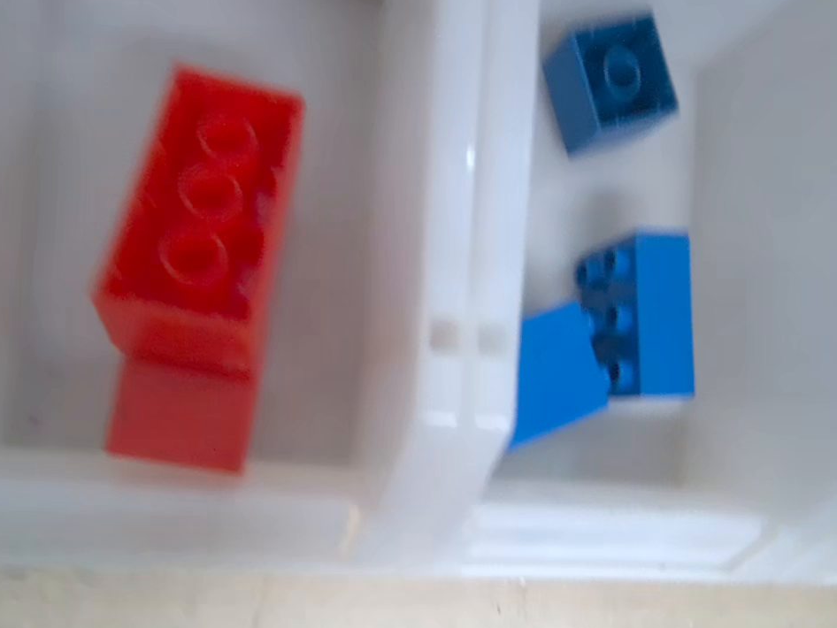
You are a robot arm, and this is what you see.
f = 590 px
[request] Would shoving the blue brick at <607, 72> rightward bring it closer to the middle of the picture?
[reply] No
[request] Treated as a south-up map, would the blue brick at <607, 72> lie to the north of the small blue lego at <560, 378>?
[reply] No
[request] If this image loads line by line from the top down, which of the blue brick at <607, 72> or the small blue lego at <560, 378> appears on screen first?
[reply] The blue brick
